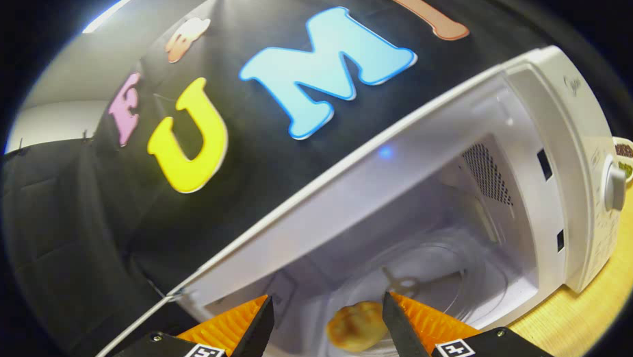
Depth estimate for the spot at 330,97, please. In cm, please.
Answer: 45 cm.
Say the depth of the spot at 190,62. In cm, please.
Answer: 55 cm.
Given the spot at 436,91 and the spot at 202,109, return the one farther from the camera.
Answer: The spot at 202,109.
